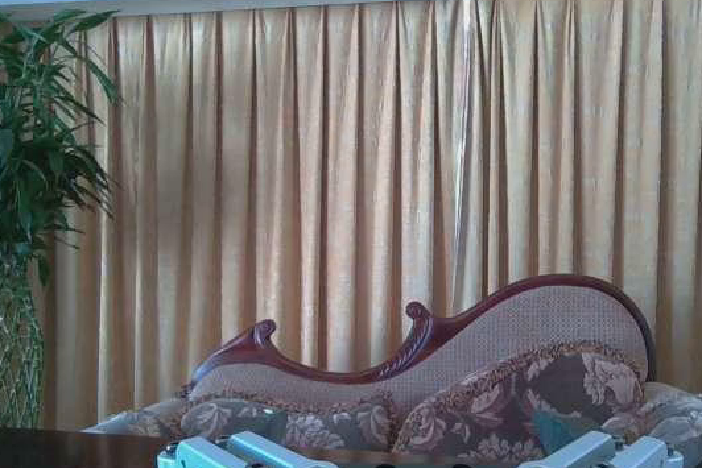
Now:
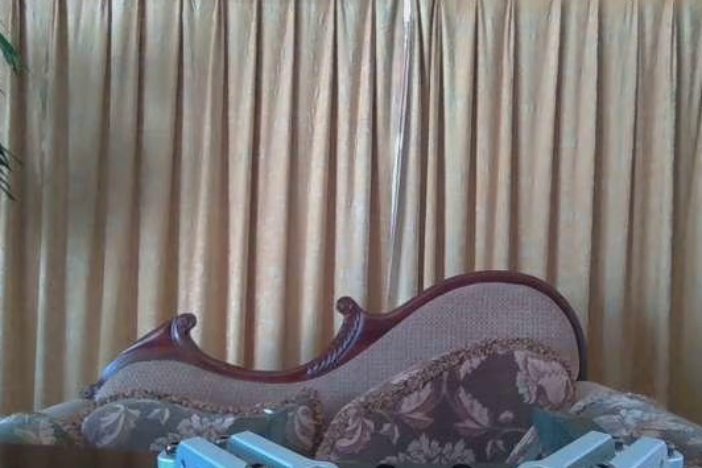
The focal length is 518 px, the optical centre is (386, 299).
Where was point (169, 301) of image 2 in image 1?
[250, 307]
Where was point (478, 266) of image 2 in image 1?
[542, 270]
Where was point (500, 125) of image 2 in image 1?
[562, 128]
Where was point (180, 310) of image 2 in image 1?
[259, 316]
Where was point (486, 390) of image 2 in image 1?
[554, 392]
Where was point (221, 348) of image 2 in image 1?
[297, 351]
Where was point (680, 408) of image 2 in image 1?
out of view
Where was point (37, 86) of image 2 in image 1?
[130, 115]
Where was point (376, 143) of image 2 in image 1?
[439, 151]
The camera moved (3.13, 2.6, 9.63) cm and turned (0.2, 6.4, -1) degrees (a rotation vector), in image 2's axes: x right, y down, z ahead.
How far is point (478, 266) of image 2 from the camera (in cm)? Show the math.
Match in image 1: (542, 270)
Lens distortion: small
With the camera's turn undone = (542, 270) rotated by (-0.2, -6.4, 1) degrees = (481, 275)
Disparity in y = 275 − 266 = 9 px, too small to triangulate
Depth by eye ≈ 229.6 cm
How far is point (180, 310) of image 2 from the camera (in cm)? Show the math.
Match in image 1: (259, 316)
Lens distortion: small
With the camera's turn undone = (259, 316) rotated by (-0.2, -6.4, 1) degrees = (195, 316)
Disparity in x = 195 − 180 = 15 px
Pixels from centre = 195 − 386 = -191 px
Depth = (focal length × move right − pixels from centre × move ahead) ÷ disparity = (518 × 3.13 − (-191) × 9.63) ÷ 15 = (1621.34 − (-1839.33)) ÷ 15 = 3460.67 ÷ 15 = 230.7 cm
